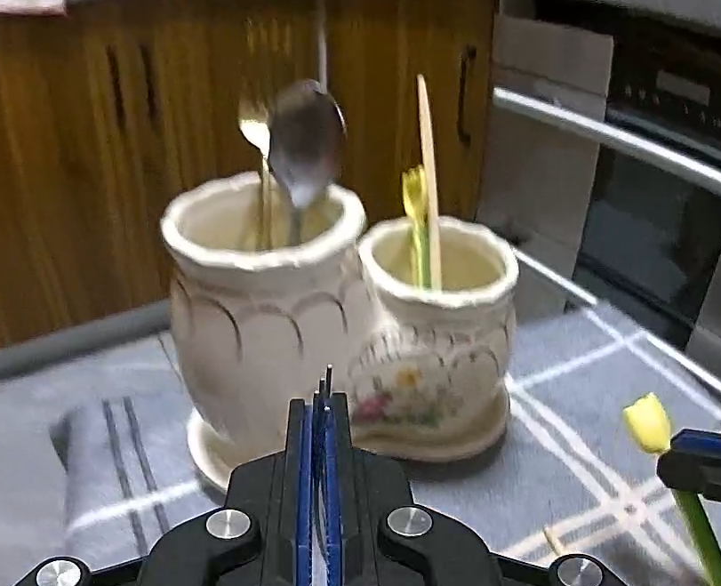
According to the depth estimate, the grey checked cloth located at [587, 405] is 13.7 in from the camera.
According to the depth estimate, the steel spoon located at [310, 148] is 9.2 in from the camera.
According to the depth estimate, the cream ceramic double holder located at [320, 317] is 8.5 in from the camera.
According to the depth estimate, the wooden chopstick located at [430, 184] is 11.5 in from the camera.
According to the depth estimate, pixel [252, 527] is 3.1 in from the camera.
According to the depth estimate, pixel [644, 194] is 23.0 in from the camera.
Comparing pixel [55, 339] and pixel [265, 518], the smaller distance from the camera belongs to pixel [265, 518].
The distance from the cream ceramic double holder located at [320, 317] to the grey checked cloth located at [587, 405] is 9.0 in.
